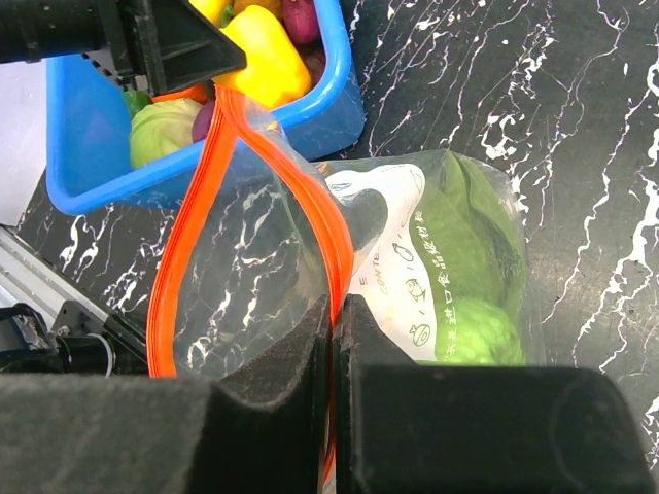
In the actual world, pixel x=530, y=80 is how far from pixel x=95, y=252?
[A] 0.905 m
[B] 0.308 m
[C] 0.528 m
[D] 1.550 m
C
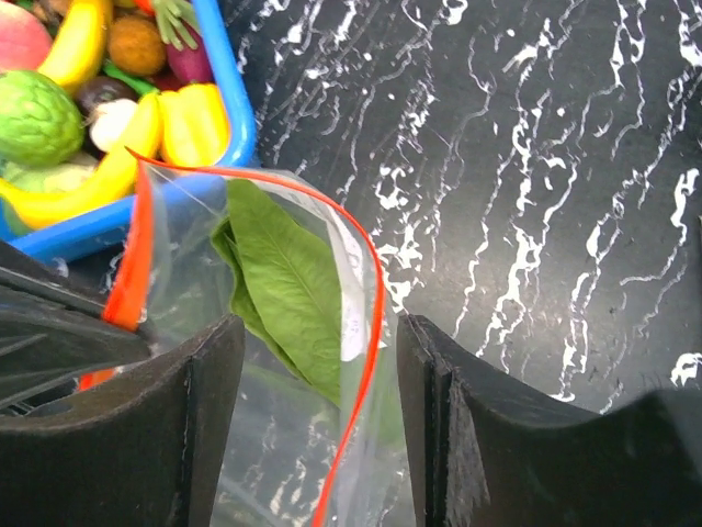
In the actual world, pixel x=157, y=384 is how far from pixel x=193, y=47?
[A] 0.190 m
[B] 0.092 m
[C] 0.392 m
C
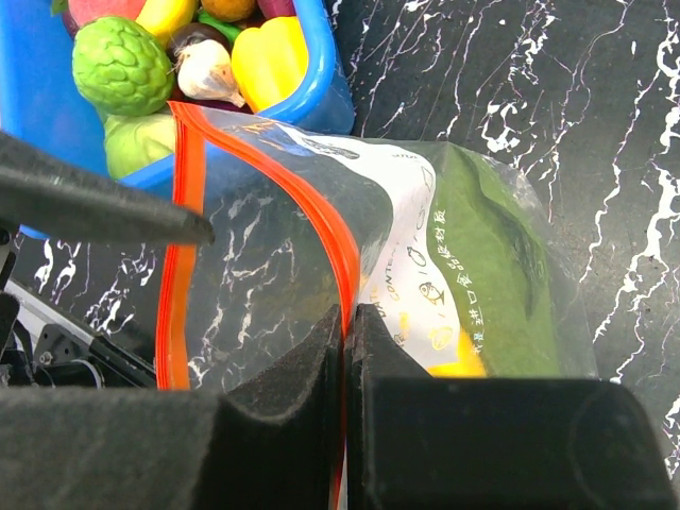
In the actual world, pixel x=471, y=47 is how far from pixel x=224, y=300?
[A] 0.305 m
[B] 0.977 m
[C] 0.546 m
A
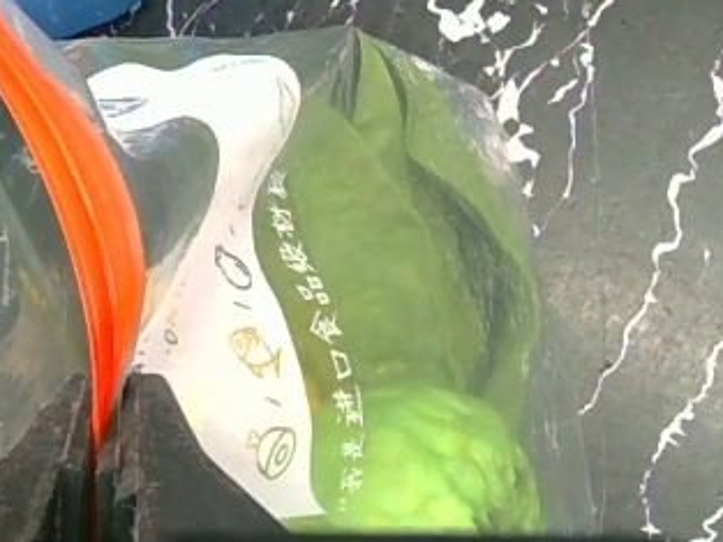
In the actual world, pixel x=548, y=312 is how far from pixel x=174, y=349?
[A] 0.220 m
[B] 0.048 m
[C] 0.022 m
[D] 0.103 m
A
